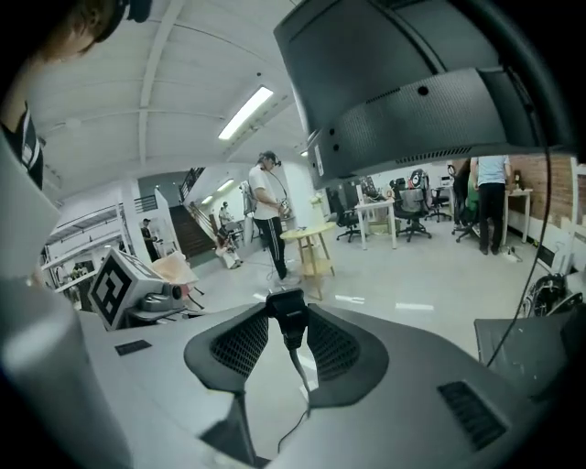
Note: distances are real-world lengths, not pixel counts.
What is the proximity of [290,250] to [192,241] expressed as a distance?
3.833 meters

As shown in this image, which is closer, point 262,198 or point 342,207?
point 262,198

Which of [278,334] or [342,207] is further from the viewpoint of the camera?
[342,207]

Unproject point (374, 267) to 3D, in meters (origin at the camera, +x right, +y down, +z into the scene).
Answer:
(1.065, 0.425, 1.605)

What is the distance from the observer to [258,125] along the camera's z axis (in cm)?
211.0

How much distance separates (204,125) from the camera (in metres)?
1.820

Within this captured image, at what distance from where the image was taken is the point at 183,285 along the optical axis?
1341mm

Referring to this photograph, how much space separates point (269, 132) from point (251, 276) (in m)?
3.103

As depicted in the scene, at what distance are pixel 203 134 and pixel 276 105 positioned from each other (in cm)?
145.1

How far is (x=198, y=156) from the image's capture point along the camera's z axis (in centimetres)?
264.8

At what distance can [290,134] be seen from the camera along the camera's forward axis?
10.113 ft

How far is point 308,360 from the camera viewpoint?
0.734 m

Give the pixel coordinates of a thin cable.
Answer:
(299,370)

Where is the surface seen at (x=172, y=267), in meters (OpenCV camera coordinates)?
(-1.333, 0.372, 1.260)

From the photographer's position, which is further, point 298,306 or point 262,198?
point 262,198

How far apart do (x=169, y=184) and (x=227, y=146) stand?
204.10 inches

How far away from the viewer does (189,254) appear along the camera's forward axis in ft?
12.780

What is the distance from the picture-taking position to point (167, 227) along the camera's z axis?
11.618ft
